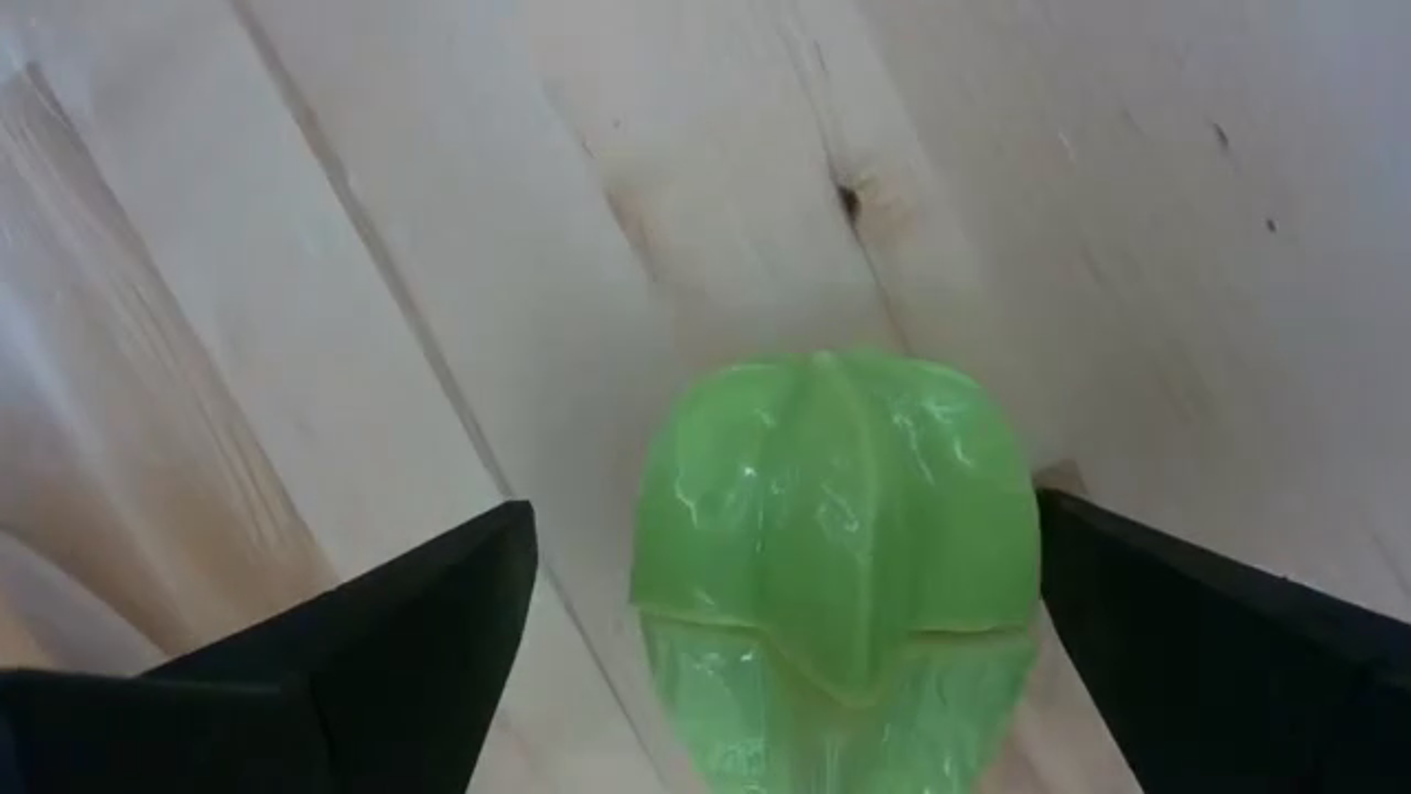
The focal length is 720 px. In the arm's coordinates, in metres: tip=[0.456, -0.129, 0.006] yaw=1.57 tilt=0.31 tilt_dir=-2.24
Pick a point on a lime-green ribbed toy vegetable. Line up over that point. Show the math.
Lime-green ribbed toy vegetable: at (836, 561)
Spot straight below the gripper: (778, 529)
Error right in the picture ≈ 0.011 m
Error up in the picture ≈ 0.005 m, after correcting for the viewing angle (in raw pixels, the point is below the landing spot)
Picture right, in the arm's axes = (cos(yaw), sin(yaw)) = (cos(1.57), sin(1.57)) = (0.001, 1.000)
Picture up, in the arm's axes = (-sin(yaw), cos(yaw)) = (-1.000, 0.001)
Move = error right × picture right + error up × picture up = 0.011 × (0.001, 1.000) + 0.005 × (-1.000, 0.001) = (-0.005, 0.011) m
Target = tip + move = (0.456, -0.129) + (-0.005, 0.011) = (0.451, -0.118) m
Length of the move = √((-0.005)² + 0.011²) = 0.012 m
Already lined up (within 0.02 m)? 0.012 < 0.02, so yes
